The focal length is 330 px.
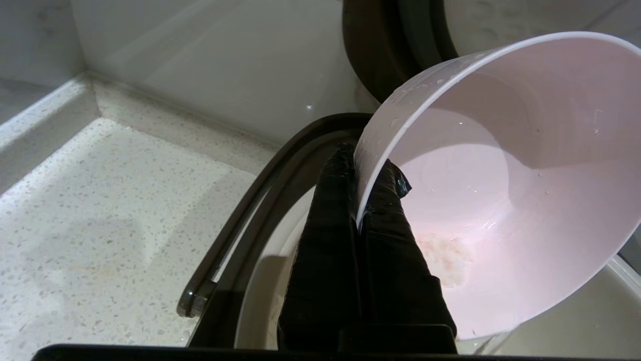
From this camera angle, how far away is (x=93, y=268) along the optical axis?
9.81 inches

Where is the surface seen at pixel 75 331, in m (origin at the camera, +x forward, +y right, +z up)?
(0.221, -0.168, -0.100)

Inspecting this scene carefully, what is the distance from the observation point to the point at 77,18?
0.960 feet

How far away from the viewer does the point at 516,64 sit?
134mm

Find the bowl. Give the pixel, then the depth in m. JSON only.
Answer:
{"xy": [501, 181], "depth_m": 0.174}

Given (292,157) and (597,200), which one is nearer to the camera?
(597,200)

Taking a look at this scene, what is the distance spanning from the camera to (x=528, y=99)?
149 millimetres

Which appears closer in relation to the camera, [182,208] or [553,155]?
[553,155]

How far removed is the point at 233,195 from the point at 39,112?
0.597 feet

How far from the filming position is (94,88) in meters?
0.331

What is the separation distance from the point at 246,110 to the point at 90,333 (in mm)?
221

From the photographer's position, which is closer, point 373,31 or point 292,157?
point 373,31

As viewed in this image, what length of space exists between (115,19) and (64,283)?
224 mm

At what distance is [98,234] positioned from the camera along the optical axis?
0.266m

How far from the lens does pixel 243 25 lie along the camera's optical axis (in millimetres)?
268

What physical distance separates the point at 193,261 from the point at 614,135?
0.928 ft

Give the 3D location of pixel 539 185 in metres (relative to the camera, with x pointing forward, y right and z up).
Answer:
(0.166, 0.112, 0.000)

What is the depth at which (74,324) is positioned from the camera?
22.3cm
